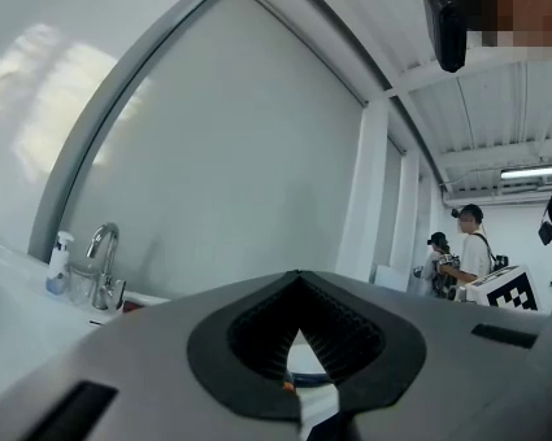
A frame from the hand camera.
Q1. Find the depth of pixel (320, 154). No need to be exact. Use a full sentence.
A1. The distance between the lens and pixel (320, 154) is 4 ft.

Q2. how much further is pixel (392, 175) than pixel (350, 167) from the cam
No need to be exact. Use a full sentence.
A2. Behind pixel (350, 167), at a greater camera distance, sits pixel (392, 175), by 2 ft.

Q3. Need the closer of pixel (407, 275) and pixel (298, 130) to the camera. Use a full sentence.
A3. Weighing pixel (407, 275) against pixel (298, 130) for camera distance, the nearer is pixel (298, 130).

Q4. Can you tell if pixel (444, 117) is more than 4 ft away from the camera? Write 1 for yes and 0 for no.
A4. 1

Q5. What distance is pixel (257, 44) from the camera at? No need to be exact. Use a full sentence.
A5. In this image, the depth of pixel (257, 44) is roughly 3 ft.

